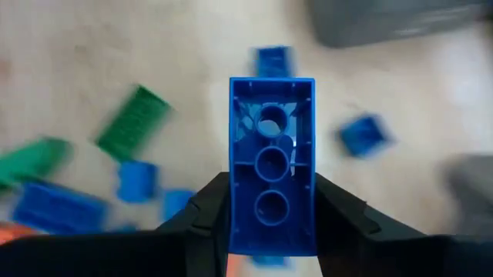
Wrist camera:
Work out whether the blue block at [260, 188] or the blue brick at [137, 172] is the more distant one.
=> the blue brick
The blue block at [260, 188] — how wide is it in reality (centimeters)? No need to be exact. Say it as you would aloud.
=> three centimetres
The blue block at [260, 188] length (centimeters)? No need to be exact. Say it as you would aloud.
=> six centimetres
How much jaw opening does the green block at [132, 126] require (centimeters)? No need to be exact. Say it as you would aloud.
=> three centimetres
